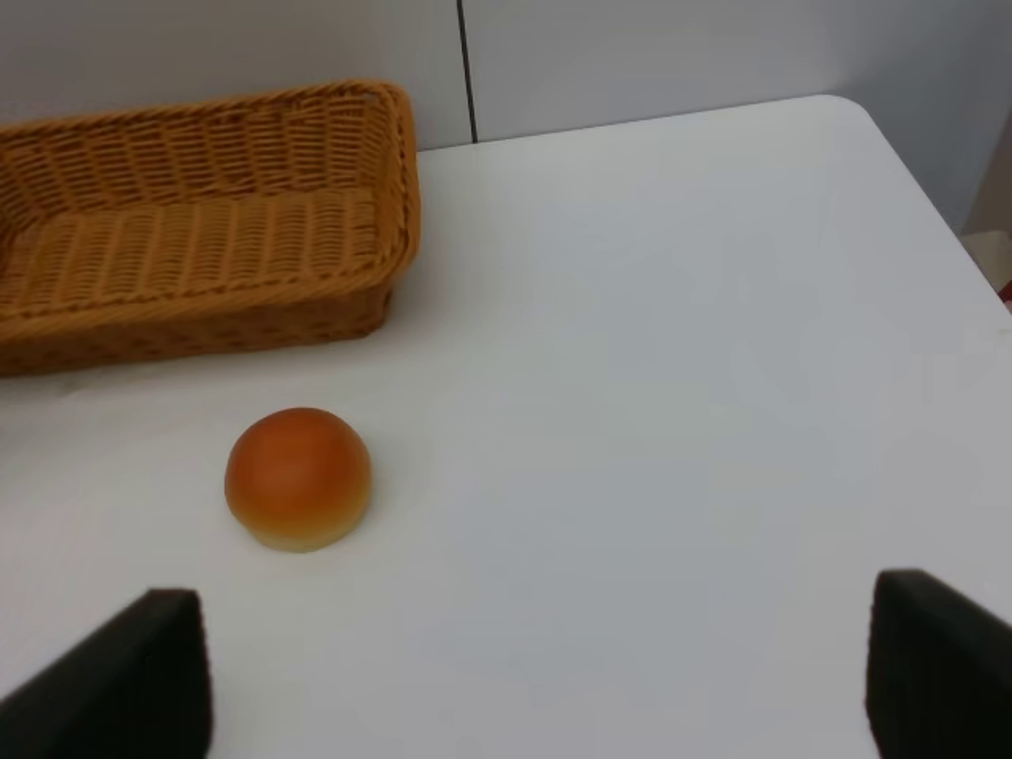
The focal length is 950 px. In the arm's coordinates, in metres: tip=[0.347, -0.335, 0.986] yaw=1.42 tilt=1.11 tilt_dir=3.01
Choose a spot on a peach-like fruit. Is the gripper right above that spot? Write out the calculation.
Peach-like fruit: pixel (298, 478)
Going straight down, the gripper lands: below the image
Error right in the image: about -0.105 m
Error up in the image: about 0.191 m
Image right, in the arm's axes = (cos(yaw), sin(yaw)) = (cos(1.42), sin(1.42)) = (0.150, 0.989)
Image up, in the arm's axes = (-sin(yaw), cos(yaw)) = (-0.989, 0.150)
Move = error right * image right + error up * image up = -0.105 * (0.150, 0.989) + 0.191 * (-0.989, 0.150) = (-0.205, -0.075) m
New position = tip + move = (0.347, -0.335) + (-0.205, -0.075) = (0.142, -0.410) m
Length of the move = sqrt((-0.205)^2 + (-0.075)^2) = 0.218 m
Lined up (within 0.02 m)? 0.218 >= 0.02, so no
